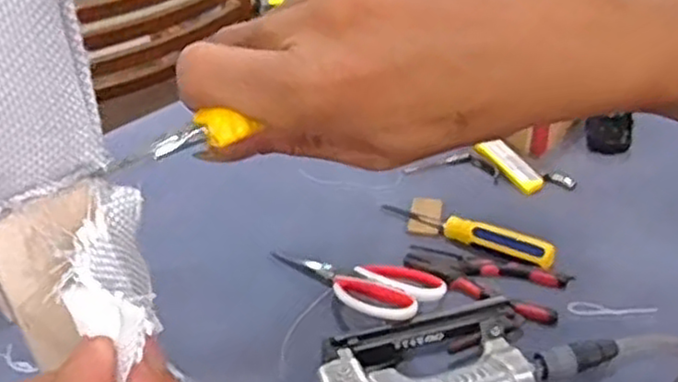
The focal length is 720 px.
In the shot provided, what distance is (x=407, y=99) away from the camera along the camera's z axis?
23.0cm

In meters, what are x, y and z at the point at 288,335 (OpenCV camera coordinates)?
(-0.047, 0.134, 0.666)

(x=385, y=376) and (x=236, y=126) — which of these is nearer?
(x=236, y=126)

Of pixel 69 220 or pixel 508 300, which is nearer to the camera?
pixel 69 220

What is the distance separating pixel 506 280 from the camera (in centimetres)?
70.4

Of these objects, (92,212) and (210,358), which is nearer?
(92,212)

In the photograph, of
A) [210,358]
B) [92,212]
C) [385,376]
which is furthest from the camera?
[210,358]

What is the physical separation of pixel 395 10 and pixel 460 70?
0.028 metres

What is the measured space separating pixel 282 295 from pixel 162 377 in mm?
518

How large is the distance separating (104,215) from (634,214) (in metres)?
0.668

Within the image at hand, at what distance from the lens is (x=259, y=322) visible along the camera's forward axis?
2.247ft

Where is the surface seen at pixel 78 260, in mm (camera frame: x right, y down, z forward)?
(-77, 21, 213)

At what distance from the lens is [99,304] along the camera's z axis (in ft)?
0.664

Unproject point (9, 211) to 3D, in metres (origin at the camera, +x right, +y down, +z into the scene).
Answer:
(-0.097, 0.006, 0.212)

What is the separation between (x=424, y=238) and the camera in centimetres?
77.6

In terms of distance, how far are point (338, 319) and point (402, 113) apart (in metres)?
0.471

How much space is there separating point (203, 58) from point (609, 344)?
514mm

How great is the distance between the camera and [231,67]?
22.2 cm

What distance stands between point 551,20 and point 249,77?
106 mm

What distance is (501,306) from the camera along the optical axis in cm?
65.8

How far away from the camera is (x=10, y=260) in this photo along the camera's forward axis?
0.219 meters

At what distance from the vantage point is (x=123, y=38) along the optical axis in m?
1.534

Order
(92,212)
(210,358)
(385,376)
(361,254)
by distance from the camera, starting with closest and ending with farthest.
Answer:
(92,212) → (385,376) → (210,358) → (361,254)
